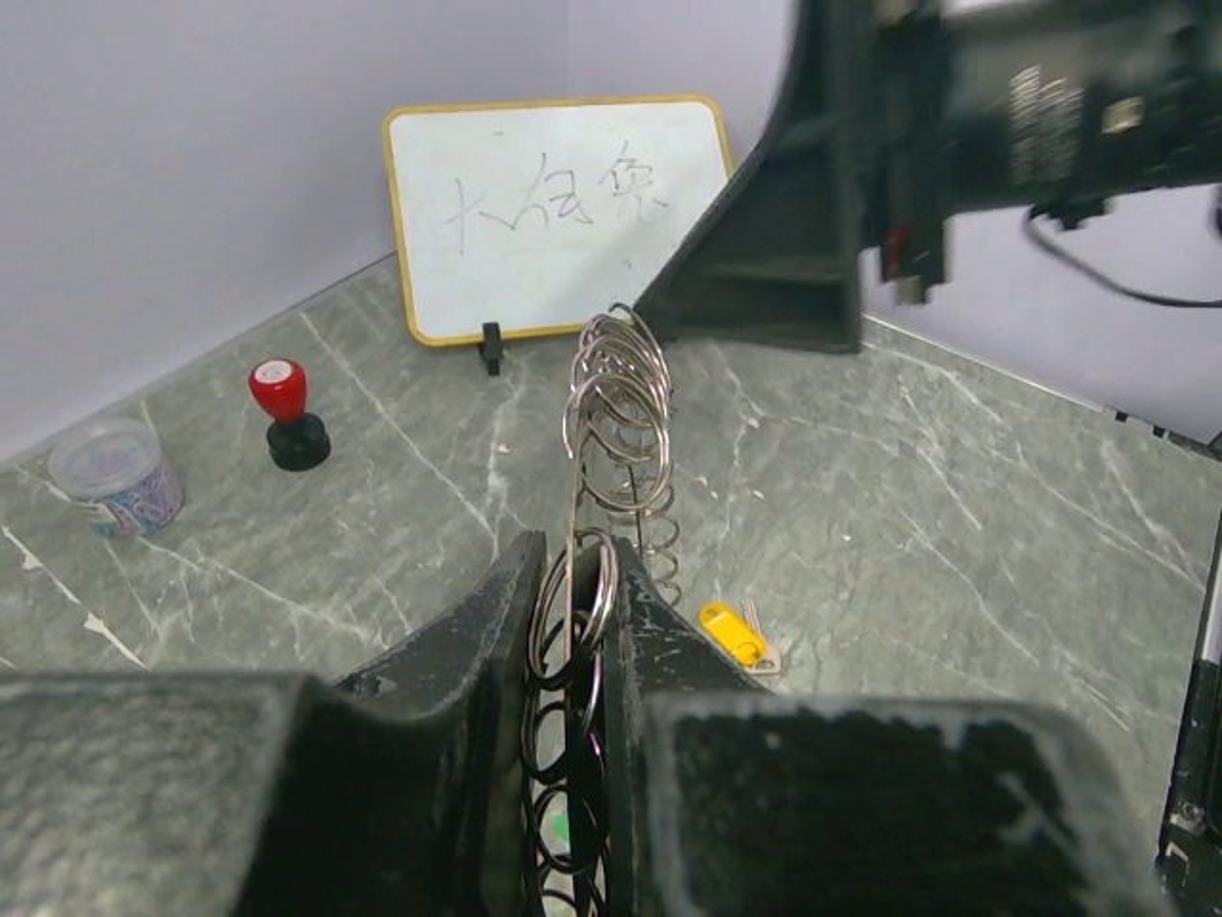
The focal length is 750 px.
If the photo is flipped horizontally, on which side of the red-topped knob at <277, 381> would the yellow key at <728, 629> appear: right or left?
left
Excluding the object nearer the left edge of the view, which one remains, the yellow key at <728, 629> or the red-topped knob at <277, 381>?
the yellow key
